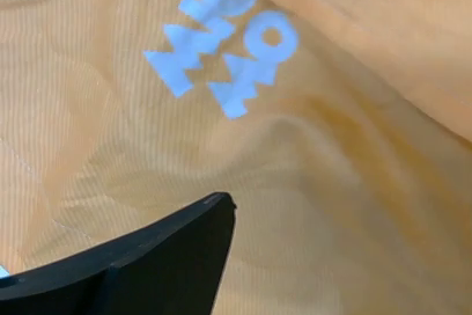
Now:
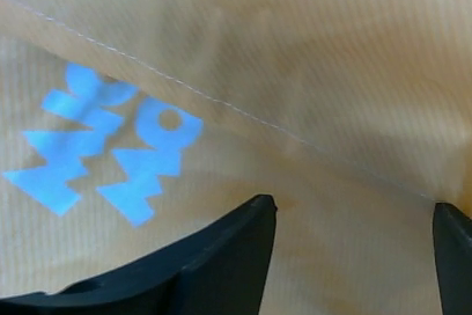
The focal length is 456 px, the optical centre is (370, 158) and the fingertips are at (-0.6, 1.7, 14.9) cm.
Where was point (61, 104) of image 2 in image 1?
[192, 7]
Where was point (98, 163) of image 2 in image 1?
[211, 62]
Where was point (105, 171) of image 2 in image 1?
[215, 70]
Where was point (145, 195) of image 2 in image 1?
[242, 96]
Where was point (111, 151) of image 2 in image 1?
[223, 54]
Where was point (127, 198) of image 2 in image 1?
[228, 96]
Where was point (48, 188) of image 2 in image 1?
[170, 71]
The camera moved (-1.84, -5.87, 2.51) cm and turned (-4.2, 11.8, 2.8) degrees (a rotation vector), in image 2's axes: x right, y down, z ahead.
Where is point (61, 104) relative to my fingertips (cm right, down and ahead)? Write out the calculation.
Same point in image 1: (192, 7)
Lens distortion: small
With the camera's turn undone = (192, 7) rotated by (4.2, -11.8, -2.8) degrees = (55, -39)
Parallax in y = -39 − 104 = -143 px
Pixels from centre = -39 − 158 = -197 px
Depth = (focal length × move down − pixels from centre × move ahead) / parallax = (456 × (-5.87) − (-197) × 2.51) / (-143) = (-2676.72 − (-494.47)) / (-143) = -2182.25 / (-143) = 15.3 cm
Right of the camera = (x − centre x) × depth / focal length = (61 − 370) × 15.3 / 456 = -10.4 cm
Down from the camera = (y − centre y) × depth / focal length = (104 − 158) × 15.3 / 456 = -1.8 cm
Offset = (right, down, depth) − fingertips = (-10.4, -1.8, 15.3) − (-0.6, 1.7, 14.9) = (-9.8, -3.5, 0.4) cm
Would closing now pinch that exact spot? no
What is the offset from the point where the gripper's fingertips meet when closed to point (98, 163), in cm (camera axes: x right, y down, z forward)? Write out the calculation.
Same point in image 1: (211, 62)
Lens distortion: small
With the camera's turn undone = (211, 62) rotated by (4.2, -11.8, -2.8) degrees = (85, 26)
Parallax in y = 26 − 163 = -137 px
Pixels from centre = 26 − 158 = -132 px
Depth = (focal length × move down − pixels from centre × move ahead) / parallax = (456 × (-5.87) − (-132) × 2.51) / (-137) = (-2676.72 − (-331.32)) / (-137) = -2345.4 / (-137) = 17.1 cm
Right of the camera = (x − centre x) × depth / focal length = (98 − 370) × 17.1 / 456 = -10.2 cm
Down from the camera = (y − centre y) × depth / focal length = (163 − 158) × 17.1 / 456 = 0.2 cm
Offset = (right, down, depth) − fingertips = (-10.2, 0.2, 17.1) − (-0.6, 1.7, 14.9) = (-9.6, -1.5, 2.2) cm
Would closing now pinch that exact spot? no
